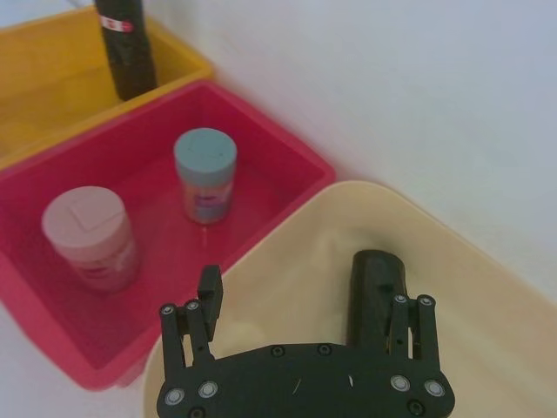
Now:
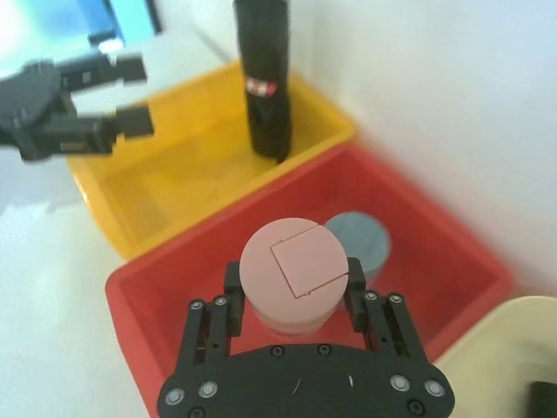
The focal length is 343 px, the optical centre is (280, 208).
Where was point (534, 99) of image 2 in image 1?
[330, 22]
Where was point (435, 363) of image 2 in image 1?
[273, 231]
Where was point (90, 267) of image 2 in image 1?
out of view
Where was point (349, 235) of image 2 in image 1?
[202, 144]
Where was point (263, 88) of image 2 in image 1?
[119, 22]
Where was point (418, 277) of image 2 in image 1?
[273, 192]
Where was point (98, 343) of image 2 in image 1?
out of view
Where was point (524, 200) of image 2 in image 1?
[338, 110]
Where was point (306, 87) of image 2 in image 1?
[166, 33]
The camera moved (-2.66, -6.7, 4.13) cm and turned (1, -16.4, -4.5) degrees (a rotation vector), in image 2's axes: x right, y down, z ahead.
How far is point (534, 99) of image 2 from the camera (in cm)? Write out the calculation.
Same point in image 1: (330, 22)
Lens distortion: small
Without the rotation = (330, 22) rotated by (-1, 16.4, 4.5) degrees = (453, 21)
Disparity in x = 453 - 534 = -81 px
Pixels from centre = 453 - 280 = 173 px
Depth = (focal length · move right - pixels from centre · move ahead) / disparity = (343 · (-2.66) - 173 · 4.13) / (-81) = (-912.38 - 714.49) / (-81) = -1626.87 / (-81) = 20.1 cm
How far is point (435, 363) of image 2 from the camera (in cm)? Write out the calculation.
Same point in image 1: (273, 231)
Lens distortion: small
Without the rotation = (273, 231) rotated by (-1, 16.4, 4.5) degrees = (371, 241)
Disparity in y = 241 - 363 = -122 px
Pixels from centre = 241 - 208 = 33 px
Depth = (focal length · move down - pixels from centre · move ahead) / disparity = (343 · (-6.7) - 33 · 4.13) / (-122) = (-2298.1 - 136.29) / (-122) = -2434.39 / (-122) = 20.0 cm
